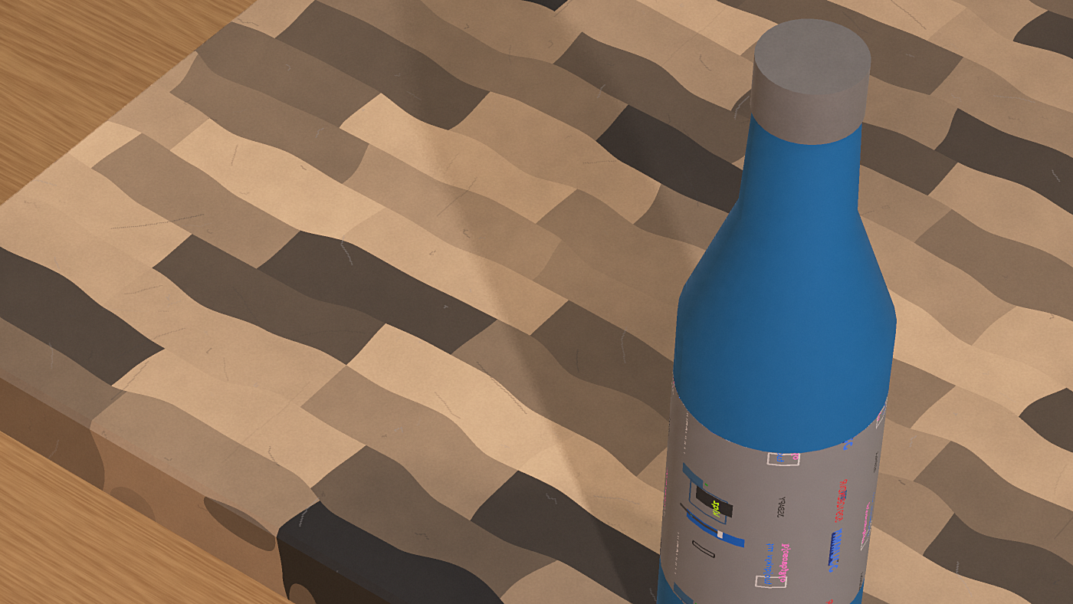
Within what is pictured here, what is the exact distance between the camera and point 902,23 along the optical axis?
1.354 m

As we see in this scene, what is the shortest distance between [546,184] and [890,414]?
0.151 metres

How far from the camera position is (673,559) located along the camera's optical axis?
3.602 feet

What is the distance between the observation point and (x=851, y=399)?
1.036m

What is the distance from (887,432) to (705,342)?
19.1 centimetres

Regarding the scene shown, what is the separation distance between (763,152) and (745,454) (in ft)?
0.314

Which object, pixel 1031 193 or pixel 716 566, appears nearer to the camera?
pixel 716 566

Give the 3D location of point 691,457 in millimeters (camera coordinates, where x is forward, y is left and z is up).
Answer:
(1062, -43, -43)

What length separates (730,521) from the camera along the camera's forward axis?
106.6 centimetres

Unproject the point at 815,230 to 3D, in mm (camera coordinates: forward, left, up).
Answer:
(1005, -73, 19)

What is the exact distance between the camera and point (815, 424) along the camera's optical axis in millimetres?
1036

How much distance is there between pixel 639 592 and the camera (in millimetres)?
1159

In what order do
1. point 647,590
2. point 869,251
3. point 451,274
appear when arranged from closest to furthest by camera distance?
point 869,251, point 647,590, point 451,274

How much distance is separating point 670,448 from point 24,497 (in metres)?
1.007

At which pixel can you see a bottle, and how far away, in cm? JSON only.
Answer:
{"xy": [782, 351], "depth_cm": 102.2}

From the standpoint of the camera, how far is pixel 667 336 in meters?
1.238

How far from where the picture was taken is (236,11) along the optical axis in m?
2.325

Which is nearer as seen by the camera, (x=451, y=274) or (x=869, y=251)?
(x=869, y=251)
